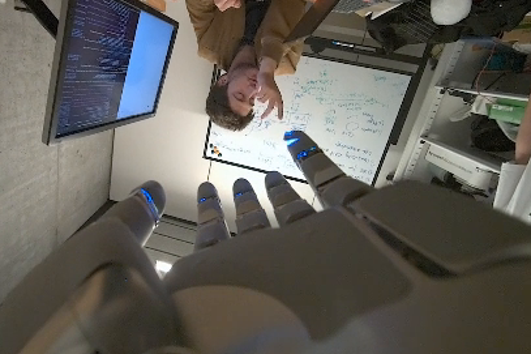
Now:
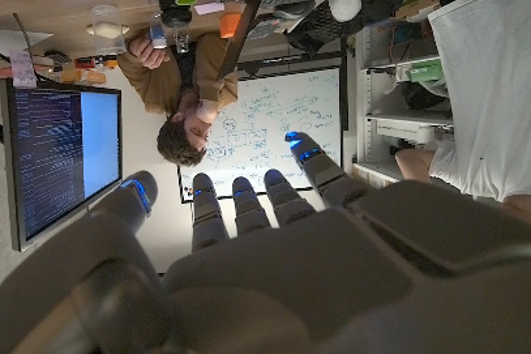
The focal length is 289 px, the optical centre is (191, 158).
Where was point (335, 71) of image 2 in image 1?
[407, 78]
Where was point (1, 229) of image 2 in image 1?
[34, 121]
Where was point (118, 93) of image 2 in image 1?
[175, 25]
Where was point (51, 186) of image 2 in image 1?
[89, 94]
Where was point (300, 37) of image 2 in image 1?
[383, 28]
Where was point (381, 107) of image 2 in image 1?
[441, 133]
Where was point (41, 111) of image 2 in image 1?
[98, 15]
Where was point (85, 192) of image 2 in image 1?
[117, 114]
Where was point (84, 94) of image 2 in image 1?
[143, 14]
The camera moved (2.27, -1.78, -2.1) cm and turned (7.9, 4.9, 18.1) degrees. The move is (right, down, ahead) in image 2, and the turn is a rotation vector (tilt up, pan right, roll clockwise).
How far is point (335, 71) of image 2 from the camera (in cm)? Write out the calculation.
In image 1: (407, 78)
Lens distortion: small, but non-square pixels can throw off triangulation
Estimated depth ≈ 193.7 cm
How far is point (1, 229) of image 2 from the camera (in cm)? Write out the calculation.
In image 1: (34, 121)
Lens distortion: small, but non-square pixels can throw off triangulation
Estimated depth ≈ 149.3 cm
